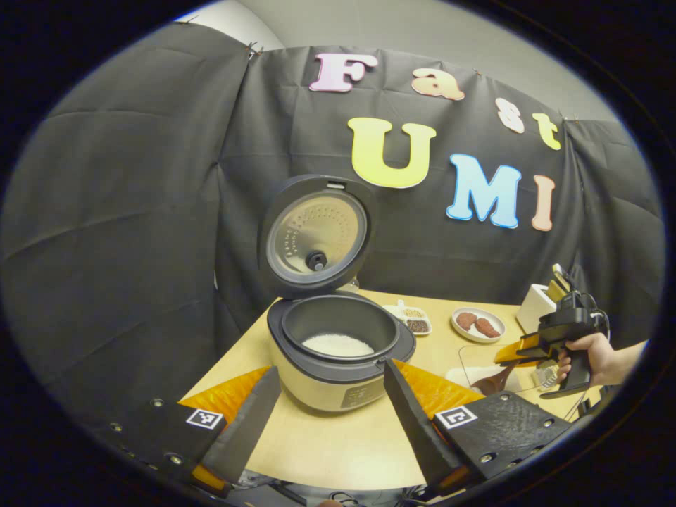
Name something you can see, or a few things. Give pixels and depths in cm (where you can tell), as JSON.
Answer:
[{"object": "spoon", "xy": [491, 384]}, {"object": "rice cooker", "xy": [338, 366], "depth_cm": 29.8}]

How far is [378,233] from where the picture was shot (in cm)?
89.9

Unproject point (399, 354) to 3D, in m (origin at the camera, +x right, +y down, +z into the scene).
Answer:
(0.101, 0.185, 0.322)

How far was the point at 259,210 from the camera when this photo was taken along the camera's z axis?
2.922 feet

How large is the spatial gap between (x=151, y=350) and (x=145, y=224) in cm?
52.6

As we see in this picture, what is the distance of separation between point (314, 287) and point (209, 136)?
2.741ft

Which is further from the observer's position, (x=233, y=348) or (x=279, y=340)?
(x=233, y=348)

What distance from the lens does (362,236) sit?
50.1 centimetres

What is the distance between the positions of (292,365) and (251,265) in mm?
741

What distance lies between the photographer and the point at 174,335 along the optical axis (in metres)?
0.659

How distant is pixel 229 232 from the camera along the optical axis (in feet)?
2.995

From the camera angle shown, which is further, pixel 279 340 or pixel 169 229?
pixel 169 229

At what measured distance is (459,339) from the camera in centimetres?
58.9

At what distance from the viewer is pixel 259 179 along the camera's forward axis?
85.7cm

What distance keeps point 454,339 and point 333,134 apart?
38.18 inches

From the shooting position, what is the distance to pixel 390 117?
2.519 feet

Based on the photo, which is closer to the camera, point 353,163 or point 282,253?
point 282,253

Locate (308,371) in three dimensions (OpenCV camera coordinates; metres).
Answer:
(-0.043, 0.194, 0.283)
